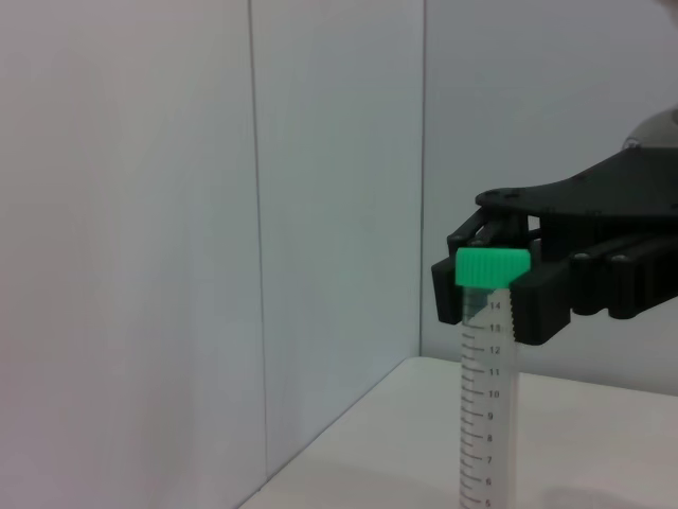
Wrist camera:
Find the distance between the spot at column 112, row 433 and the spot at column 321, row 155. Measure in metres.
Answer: Around 0.313 meters
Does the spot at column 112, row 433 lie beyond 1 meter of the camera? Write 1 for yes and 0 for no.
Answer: 0
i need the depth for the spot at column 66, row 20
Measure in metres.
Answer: Around 0.348 meters
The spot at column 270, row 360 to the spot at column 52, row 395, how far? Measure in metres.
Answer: Around 0.225 meters
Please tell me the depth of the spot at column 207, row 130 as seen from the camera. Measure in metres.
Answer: Around 0.459 meters
